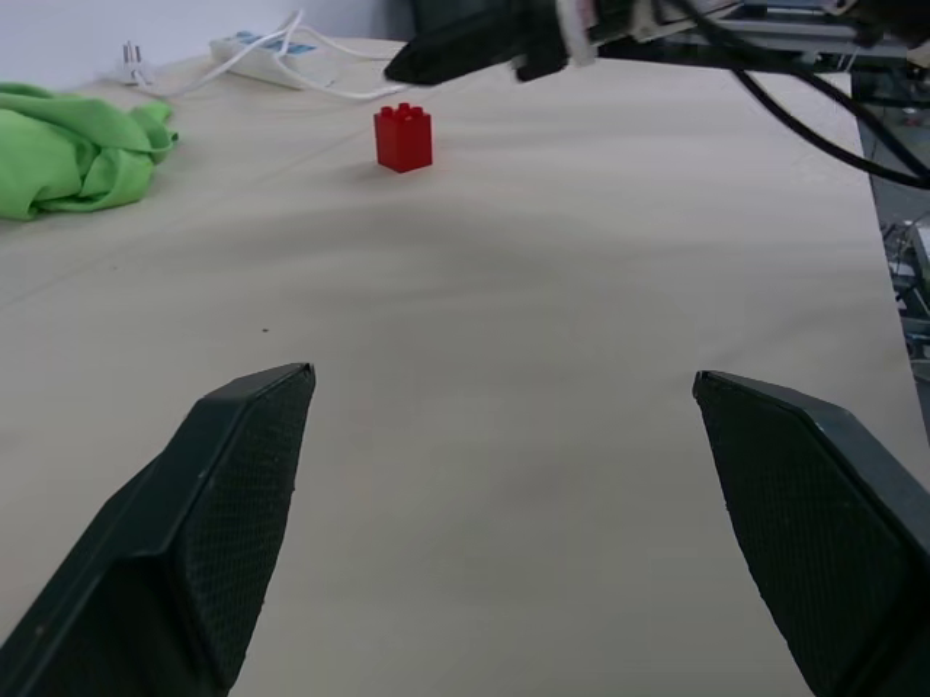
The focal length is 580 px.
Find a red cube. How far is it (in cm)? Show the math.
Pixel: (404, 127)
Endpoints: (402, 103), (405, 170)
Span in pixels = √((405 − 402)² + (170 − 103)²) = 67 px
Actual span ≈ 4.9 cm
Depth = focal length × actual span / span in pixels = 580 × 4.9 / 67 = 42.4 cm
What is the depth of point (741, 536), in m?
0.085
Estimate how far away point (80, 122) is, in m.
0.396
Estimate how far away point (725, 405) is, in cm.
9.2
